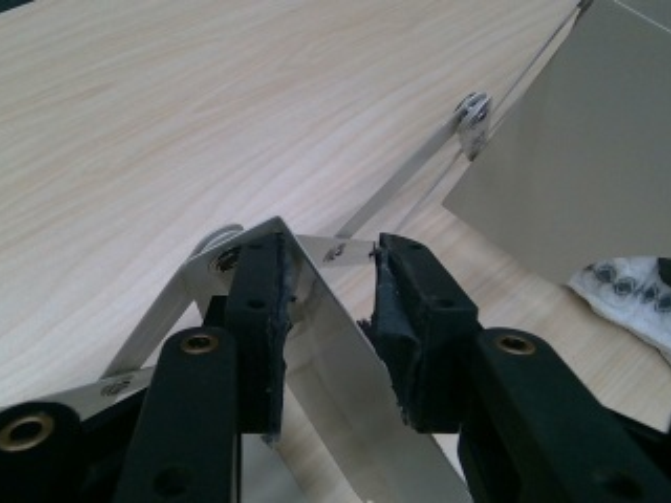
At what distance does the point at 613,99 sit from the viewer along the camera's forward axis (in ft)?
0.585

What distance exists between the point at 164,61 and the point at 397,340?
12.47 inches

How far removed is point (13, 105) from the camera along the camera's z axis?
0.289 m

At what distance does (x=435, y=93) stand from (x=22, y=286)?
299 millimetres

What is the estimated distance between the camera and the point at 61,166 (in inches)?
10.78

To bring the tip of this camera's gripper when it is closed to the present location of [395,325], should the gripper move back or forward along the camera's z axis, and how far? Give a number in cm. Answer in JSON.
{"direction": "back", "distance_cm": 2.8}

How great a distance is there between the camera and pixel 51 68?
308 mm

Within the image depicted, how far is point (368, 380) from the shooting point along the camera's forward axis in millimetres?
96

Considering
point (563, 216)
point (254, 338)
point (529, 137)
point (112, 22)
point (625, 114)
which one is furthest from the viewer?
point (112, 22)

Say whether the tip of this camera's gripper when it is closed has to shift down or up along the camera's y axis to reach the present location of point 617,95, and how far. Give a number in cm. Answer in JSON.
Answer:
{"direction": "up", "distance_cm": 6.5}

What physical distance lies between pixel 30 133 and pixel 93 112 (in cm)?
4.2

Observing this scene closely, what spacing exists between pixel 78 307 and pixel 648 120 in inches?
10.75

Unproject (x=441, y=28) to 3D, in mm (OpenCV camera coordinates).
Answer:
(84, -179, 373)

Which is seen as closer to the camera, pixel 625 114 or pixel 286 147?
pixel 625 114

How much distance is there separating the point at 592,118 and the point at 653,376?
6.27 inches

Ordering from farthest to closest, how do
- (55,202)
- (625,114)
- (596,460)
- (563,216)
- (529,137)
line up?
1. (55,202)
2. (563,216)
3. (529,137)
4. (625,114)
5. (596,460)

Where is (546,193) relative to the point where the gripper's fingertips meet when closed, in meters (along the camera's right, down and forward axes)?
(0.102, -0.035, 0.115)

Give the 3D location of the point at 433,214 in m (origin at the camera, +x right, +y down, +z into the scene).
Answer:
(0.060, -0.023, 0.292)

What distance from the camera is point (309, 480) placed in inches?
8.51

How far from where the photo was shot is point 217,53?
0.333 m

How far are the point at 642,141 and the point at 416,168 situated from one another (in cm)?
13.2

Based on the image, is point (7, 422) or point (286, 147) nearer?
point (7, 422)

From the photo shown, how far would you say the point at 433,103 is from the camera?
33.4cm

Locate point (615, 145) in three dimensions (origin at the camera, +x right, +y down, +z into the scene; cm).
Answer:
(11.1, -4.2, 19.1)

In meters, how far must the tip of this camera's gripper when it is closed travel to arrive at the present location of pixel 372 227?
0.171

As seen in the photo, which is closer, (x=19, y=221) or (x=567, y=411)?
(x=567, y=411)

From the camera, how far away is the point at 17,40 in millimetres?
316
